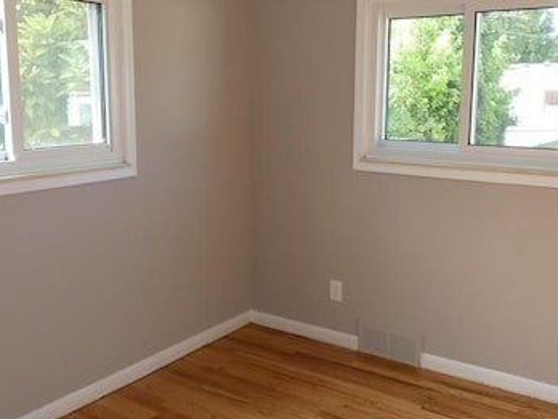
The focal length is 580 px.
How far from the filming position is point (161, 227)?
10.5 ft

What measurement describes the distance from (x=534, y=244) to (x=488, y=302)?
0.40 m

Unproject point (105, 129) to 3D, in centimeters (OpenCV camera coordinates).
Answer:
(-87, -40, 290)

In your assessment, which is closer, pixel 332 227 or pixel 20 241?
pixel 20 241

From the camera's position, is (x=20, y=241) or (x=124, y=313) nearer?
(x=20, y=241)

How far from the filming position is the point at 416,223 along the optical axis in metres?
3.15

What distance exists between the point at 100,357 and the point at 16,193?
954 mm

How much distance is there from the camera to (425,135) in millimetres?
3156

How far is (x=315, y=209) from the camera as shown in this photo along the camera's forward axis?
11.6 feet

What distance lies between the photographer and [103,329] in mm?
2951

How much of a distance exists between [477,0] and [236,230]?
196cm

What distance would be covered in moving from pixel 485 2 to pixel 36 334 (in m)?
2.64

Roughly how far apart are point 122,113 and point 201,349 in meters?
1.49

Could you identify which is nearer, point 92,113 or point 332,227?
point 92,113

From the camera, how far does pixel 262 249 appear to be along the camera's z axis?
3821 mm

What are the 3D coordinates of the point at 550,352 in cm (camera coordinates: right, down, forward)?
(135, 70, 286)

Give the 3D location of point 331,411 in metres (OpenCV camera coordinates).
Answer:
(0.25, 0.97, 2.82)

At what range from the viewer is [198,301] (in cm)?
351

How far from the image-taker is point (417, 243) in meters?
3.17

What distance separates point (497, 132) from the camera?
2912 millimetres

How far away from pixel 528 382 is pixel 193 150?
85.6 inches
